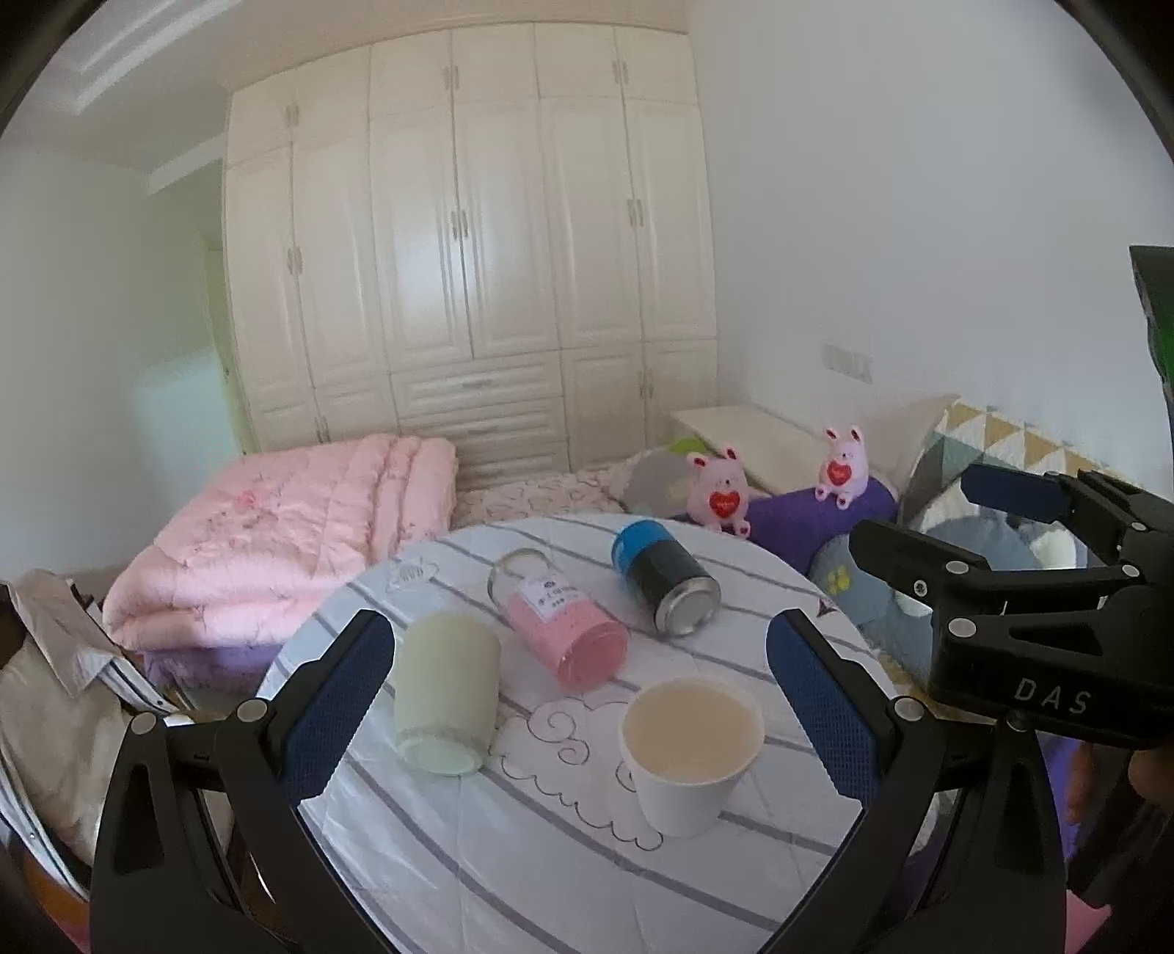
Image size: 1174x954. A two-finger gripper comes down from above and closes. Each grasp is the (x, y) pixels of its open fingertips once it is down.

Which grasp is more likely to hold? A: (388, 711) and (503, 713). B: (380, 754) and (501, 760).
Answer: A

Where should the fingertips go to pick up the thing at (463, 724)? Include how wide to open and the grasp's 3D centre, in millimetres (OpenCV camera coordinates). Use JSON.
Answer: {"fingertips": [[388, 693], [505, 692]], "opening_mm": 87, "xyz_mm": [-93, 148, 283]}

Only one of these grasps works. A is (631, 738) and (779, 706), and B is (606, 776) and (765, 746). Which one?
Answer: B

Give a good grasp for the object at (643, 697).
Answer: [[606, 745], [768, 767]]

